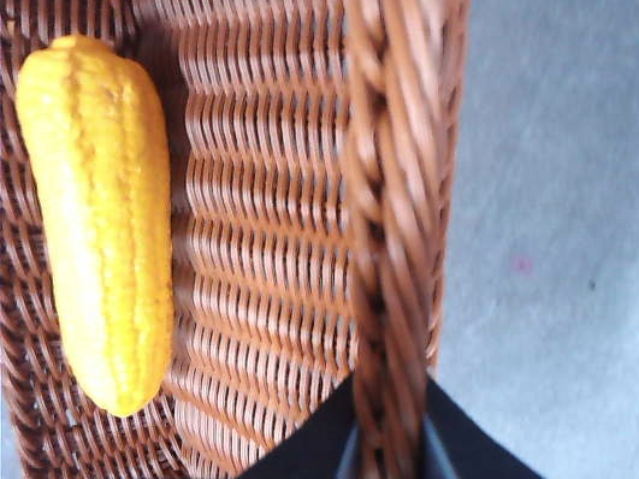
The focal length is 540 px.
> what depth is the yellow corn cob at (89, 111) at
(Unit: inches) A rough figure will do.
7 inches
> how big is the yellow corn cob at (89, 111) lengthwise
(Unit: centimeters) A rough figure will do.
13 centimeters
